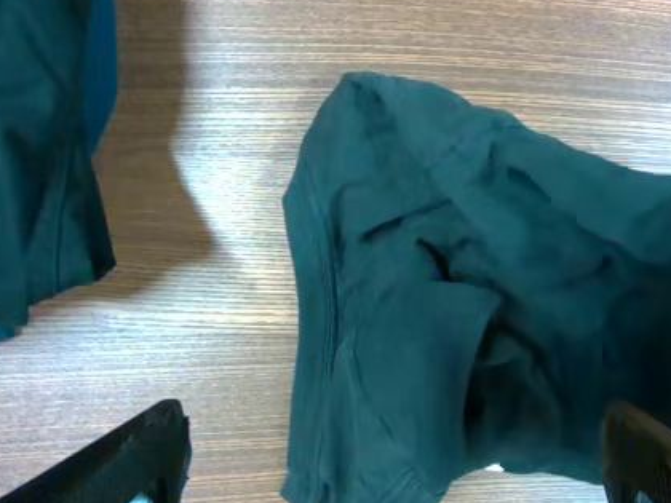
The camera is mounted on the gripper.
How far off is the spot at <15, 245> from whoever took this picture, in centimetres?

21.8 centimetres.

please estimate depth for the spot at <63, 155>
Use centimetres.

23.5 centimetres.

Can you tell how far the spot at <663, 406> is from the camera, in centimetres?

28.0 centimetres.

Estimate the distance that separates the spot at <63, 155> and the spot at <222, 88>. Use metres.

0.100 metres.

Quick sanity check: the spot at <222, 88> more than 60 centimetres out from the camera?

No.

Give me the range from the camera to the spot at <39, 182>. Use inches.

8.8 inches.

